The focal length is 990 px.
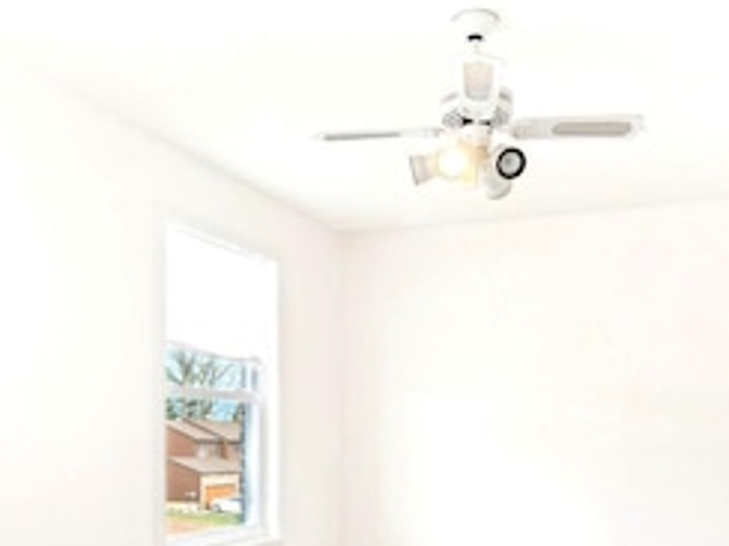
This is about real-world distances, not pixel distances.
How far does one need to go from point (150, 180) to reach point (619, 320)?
279cm

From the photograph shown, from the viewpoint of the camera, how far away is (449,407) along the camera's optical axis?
599 centimetres

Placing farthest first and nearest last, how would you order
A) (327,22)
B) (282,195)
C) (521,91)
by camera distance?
(282,195) > (521,91) > (327,22)

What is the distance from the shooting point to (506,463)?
5.79 m

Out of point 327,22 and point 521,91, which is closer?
point 327,22

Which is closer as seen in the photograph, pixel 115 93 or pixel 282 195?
pixel 115 93

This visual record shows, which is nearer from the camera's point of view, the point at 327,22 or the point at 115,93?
the point at 327,22

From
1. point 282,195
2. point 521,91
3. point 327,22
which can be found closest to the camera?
point 327,22

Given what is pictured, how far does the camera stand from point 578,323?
5.75 meters

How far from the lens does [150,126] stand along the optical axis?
4257 millimetres

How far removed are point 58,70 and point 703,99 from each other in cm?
242

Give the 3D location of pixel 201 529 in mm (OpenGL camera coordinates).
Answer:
(-801, -1267, -4754)

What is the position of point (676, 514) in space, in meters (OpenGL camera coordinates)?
(1.71, -1.34, -5.37)

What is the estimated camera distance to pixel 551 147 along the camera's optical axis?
4551mm

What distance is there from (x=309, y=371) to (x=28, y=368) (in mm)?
2498

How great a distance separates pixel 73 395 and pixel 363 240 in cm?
290

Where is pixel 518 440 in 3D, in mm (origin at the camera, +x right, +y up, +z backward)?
(903, -994, -5789)

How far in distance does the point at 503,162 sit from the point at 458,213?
2452mm

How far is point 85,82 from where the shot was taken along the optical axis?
12.4 feet

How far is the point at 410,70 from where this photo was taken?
3.57 m

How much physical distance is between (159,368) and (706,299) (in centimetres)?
302

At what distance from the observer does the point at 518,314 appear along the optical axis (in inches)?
232

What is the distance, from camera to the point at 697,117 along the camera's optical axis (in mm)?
4141
